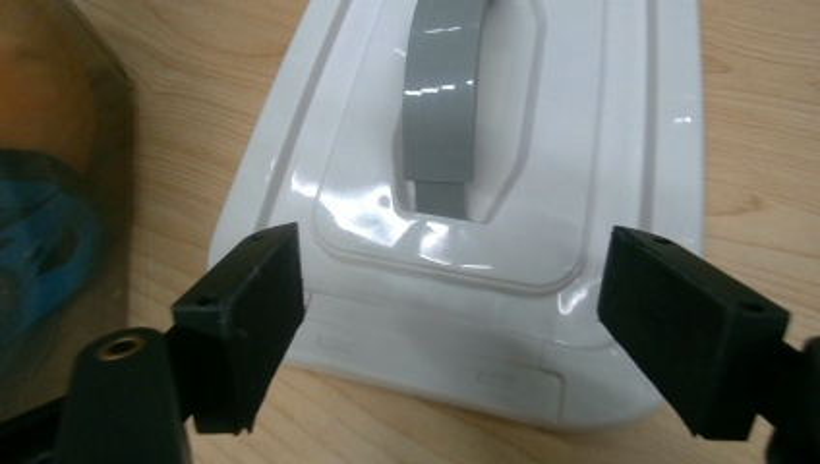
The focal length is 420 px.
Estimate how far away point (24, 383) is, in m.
0.14
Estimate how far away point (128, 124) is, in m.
0.20
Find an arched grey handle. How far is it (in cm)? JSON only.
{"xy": [447, 20], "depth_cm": 14.1}
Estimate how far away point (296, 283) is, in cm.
9.4
